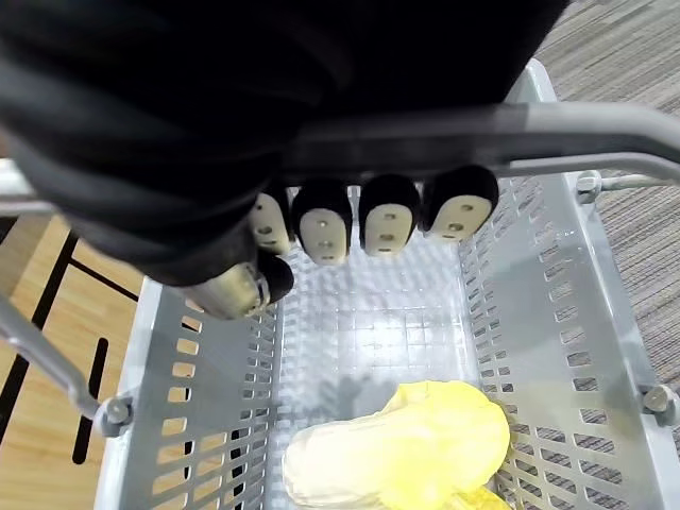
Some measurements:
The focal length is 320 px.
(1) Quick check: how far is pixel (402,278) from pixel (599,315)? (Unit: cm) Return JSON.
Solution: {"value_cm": 20.8}
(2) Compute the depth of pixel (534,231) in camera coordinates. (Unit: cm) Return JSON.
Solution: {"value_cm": 21.0}
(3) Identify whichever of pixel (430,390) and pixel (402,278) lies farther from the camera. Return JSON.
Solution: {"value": "pixel (402,278)"}
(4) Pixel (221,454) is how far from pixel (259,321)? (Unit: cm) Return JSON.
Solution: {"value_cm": 10.9}
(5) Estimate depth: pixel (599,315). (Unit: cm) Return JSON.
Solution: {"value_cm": 15.2}
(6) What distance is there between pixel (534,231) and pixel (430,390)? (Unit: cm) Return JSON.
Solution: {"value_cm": 14.5}
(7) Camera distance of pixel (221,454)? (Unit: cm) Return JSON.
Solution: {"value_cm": 23.0}
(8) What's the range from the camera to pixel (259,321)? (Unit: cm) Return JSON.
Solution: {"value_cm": 29.9}
